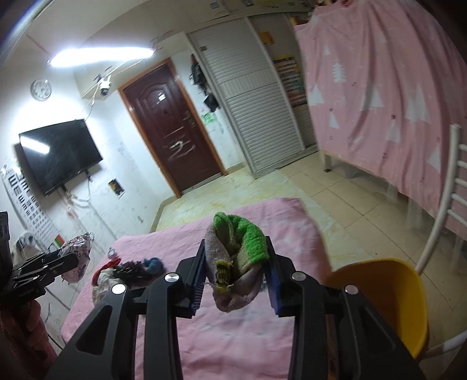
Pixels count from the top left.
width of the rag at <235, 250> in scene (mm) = 35
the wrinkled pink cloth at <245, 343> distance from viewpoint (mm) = 140
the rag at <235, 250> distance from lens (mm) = 105
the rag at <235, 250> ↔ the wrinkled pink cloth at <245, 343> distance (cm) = 12.2
